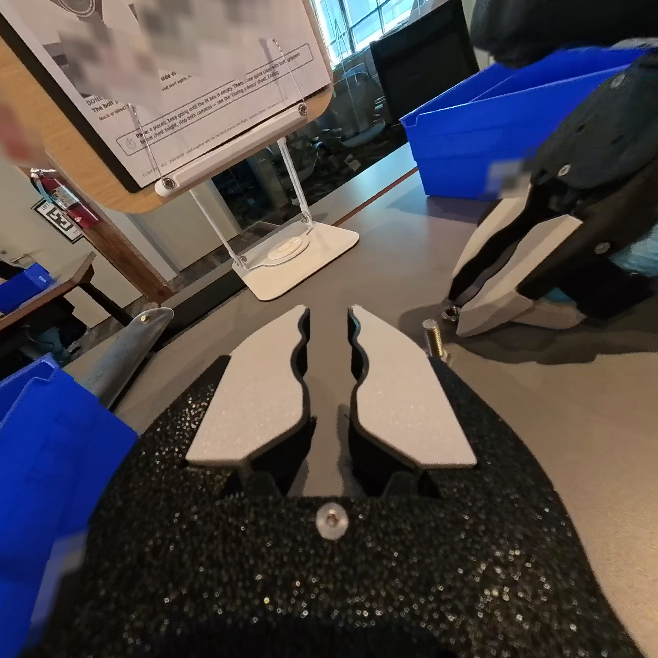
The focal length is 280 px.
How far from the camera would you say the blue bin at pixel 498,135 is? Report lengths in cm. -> The blue bin at pixel 498,135 sits about 26.6cm away.
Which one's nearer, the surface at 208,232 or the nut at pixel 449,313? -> The nut at pixel 449,313 is closest.
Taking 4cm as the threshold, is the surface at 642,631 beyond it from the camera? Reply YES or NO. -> YES
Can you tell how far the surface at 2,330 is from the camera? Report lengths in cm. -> The camera is 128.7cm from the surface at 2,330.
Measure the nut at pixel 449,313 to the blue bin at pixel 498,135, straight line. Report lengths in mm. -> That's roughly 191mm.
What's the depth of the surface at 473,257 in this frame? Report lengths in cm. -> Around 20.0cm.
